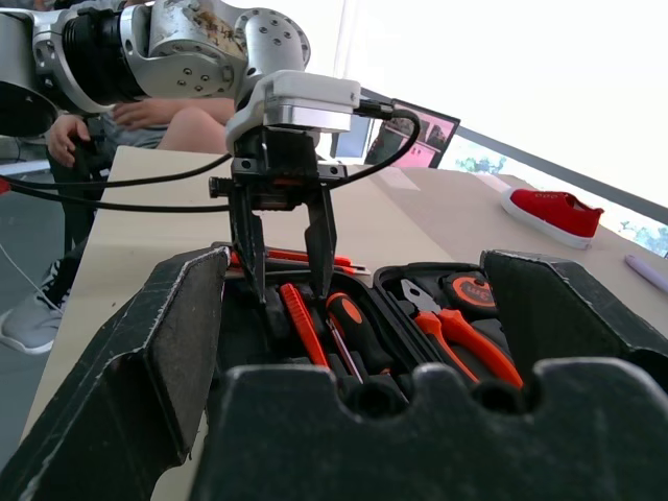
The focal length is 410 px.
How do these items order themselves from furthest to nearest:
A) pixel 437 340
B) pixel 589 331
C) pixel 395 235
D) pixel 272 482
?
pixel 395 235 → pixel 437 340 → pixel 589 331 → pixel 272 482

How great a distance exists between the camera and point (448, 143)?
1019mm

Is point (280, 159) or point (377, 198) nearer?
point (280, 159)

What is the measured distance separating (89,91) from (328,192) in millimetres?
174

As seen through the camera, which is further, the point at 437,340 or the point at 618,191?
the point at 618,191

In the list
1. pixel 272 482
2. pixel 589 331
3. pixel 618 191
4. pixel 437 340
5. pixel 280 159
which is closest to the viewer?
pixel 272 482

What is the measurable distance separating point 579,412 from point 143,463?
0.059 metres

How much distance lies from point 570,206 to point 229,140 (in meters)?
0.549

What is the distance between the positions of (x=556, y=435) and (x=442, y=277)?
14.28 inches

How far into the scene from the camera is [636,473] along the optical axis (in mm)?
40

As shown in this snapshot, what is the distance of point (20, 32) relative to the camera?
25.7 cm

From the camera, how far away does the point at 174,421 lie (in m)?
0.064

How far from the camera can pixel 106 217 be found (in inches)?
16.37

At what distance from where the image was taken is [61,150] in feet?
2.989

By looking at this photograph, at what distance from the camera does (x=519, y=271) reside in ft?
0.284

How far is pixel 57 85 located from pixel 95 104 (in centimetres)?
2.4

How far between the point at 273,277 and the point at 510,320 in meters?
0.260

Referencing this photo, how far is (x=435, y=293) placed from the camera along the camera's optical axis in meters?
0.360

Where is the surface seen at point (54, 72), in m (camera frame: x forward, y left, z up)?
(0.261, 0.175, 0.109)

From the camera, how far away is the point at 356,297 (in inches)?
13.37

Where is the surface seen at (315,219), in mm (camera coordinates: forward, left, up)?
(284, 9, 17)

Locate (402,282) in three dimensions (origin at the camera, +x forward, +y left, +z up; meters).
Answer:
(0.364, -0.064, -0.033)
